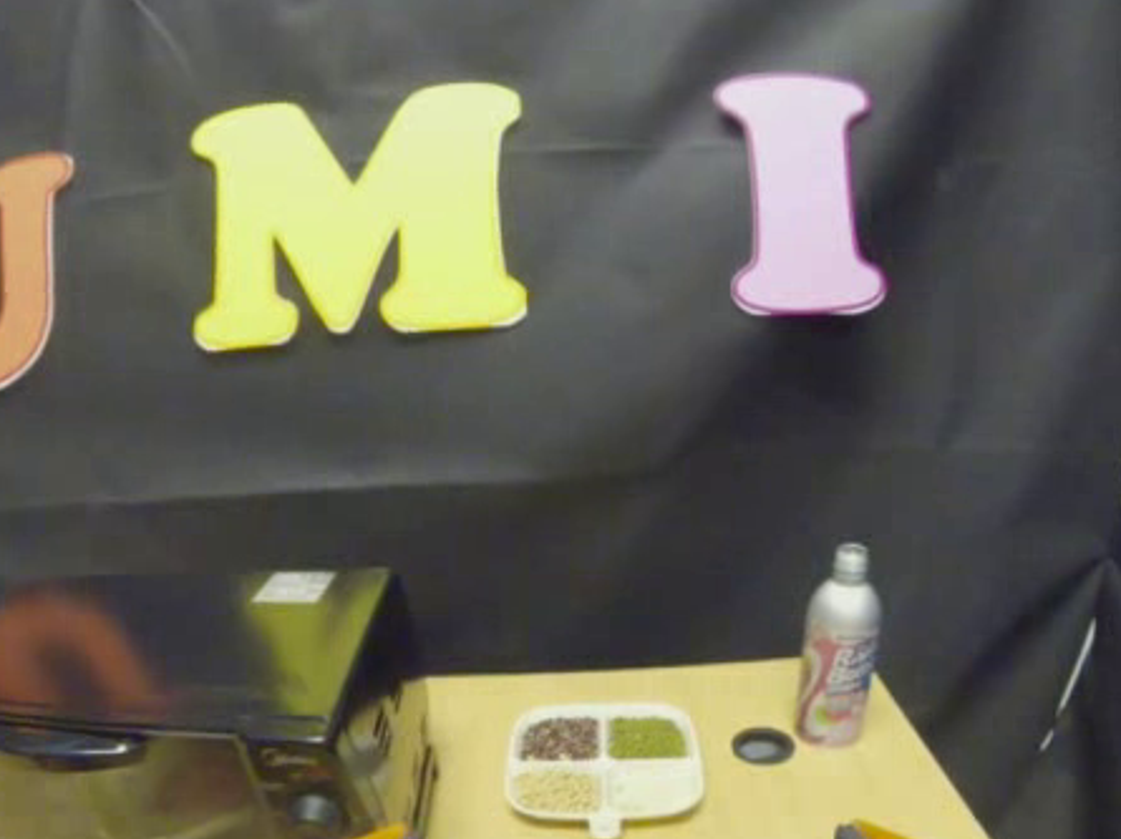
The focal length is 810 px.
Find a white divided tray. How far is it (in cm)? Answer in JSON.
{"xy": [593, 787], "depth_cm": 60.7}
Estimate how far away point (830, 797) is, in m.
0.60
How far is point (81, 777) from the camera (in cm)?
37.9
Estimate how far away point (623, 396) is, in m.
0.77
